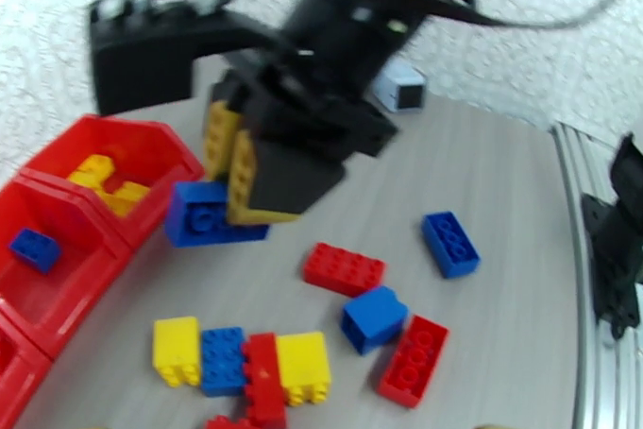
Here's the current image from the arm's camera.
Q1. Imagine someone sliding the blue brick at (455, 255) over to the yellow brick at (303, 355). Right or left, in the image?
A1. left

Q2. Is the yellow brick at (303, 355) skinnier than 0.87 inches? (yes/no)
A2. no

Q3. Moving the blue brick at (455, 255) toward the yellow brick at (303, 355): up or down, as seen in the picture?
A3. down

